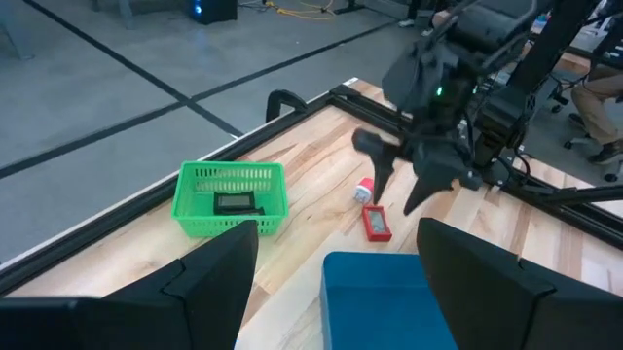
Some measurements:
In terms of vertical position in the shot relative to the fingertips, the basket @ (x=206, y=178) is further up.
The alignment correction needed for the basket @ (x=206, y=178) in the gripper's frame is 18 cm left and 12 cm down.
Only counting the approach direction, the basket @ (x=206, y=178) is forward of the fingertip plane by 37 cm.
